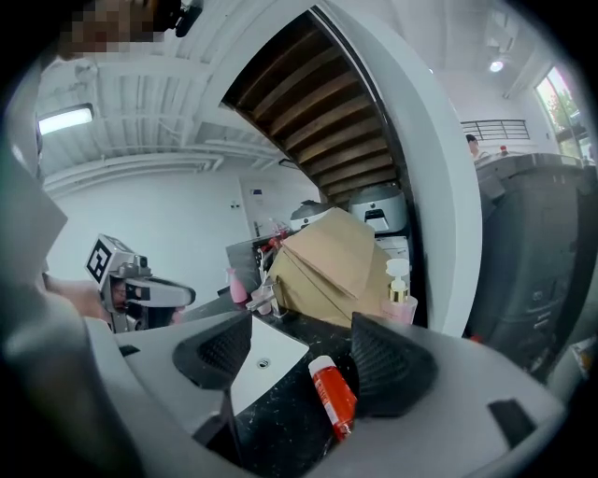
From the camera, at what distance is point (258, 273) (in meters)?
0.92

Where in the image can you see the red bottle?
(334, 399)

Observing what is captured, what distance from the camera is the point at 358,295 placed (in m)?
0.35

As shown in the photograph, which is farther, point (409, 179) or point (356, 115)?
point (409, 179)

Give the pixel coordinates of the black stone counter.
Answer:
(279, 425)

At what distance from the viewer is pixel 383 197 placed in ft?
3.59

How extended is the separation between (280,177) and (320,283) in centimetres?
347.5

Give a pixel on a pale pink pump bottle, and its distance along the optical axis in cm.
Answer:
(399, 297), 21.1 cm

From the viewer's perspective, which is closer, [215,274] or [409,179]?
[409,179]

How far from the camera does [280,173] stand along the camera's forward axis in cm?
336.3

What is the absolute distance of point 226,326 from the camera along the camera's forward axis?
6.4cm

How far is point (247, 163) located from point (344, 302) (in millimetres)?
3218

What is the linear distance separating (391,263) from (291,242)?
26.0 cm

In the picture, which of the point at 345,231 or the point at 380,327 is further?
the point at 345,231

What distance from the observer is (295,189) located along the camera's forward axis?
3.71 meters

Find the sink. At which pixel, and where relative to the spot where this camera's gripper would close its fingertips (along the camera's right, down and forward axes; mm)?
(265, 359), offset (-139, 438, 365)

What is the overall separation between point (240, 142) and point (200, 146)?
60.9cm

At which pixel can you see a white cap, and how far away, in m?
[321, 365], 0.242 m

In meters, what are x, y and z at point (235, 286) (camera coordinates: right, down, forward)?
(-0.359, 0.246, 0.714)

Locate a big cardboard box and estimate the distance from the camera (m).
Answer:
[327,261], 0.394 m

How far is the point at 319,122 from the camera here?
52.62 inches

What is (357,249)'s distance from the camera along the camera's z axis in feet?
1.64

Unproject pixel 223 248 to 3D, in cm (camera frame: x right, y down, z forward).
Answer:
(-137.5, 13.1, 231.5)
